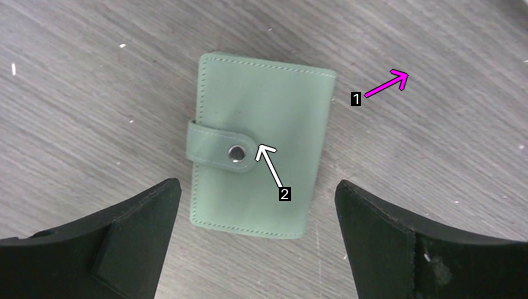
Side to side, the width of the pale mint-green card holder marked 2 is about 8.0 centimeters.
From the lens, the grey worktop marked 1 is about 16.4 centimeters away.
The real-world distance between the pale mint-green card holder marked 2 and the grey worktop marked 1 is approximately 9.9 centimeters.
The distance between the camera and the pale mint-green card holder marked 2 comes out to 15.7 centimeters.
